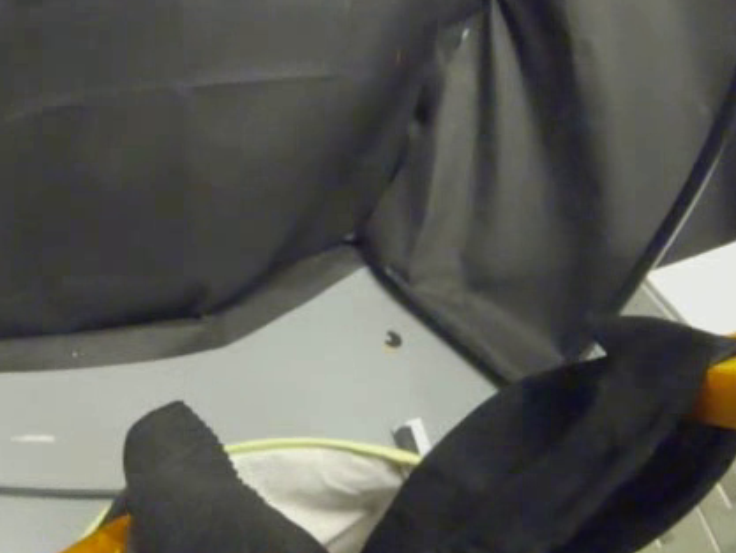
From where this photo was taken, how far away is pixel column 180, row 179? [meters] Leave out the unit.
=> 0.731
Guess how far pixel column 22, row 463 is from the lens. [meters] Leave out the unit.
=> 0.688
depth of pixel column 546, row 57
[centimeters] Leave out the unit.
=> 89.3
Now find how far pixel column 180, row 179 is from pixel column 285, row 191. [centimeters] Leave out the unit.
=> 17.0
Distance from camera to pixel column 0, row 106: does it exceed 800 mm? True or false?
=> False
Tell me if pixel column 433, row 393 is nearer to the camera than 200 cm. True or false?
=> True
